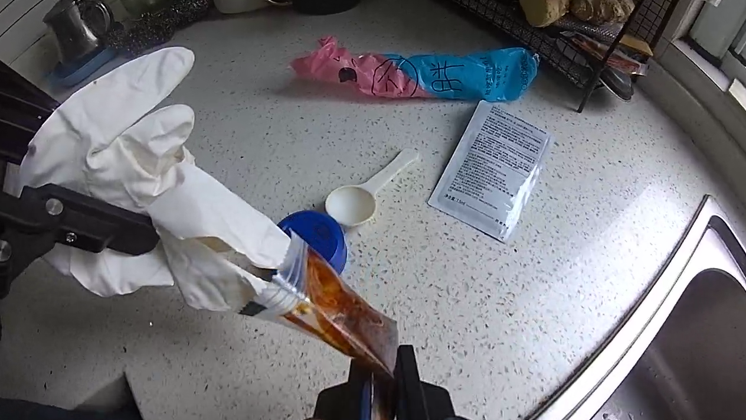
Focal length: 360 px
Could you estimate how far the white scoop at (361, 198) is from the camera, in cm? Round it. 23 centimeters
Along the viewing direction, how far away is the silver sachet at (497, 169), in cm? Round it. 24 centimeters
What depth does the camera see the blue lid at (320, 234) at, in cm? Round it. 20 centimeters
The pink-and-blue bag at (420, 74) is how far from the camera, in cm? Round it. 25 centimeters
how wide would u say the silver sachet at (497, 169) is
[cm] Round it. 6 centimeters
